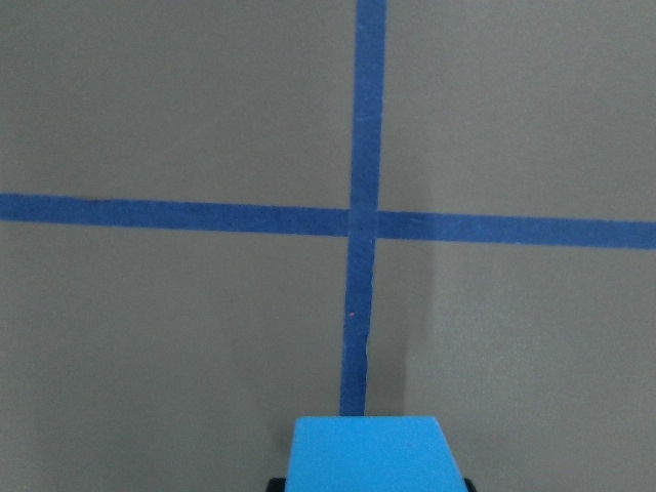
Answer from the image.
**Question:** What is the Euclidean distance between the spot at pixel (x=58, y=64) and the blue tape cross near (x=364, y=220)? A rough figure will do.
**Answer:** It comes to 5 inches.

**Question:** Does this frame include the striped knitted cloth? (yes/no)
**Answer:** No

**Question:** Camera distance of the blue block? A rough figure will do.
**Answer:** Around 5 inches.

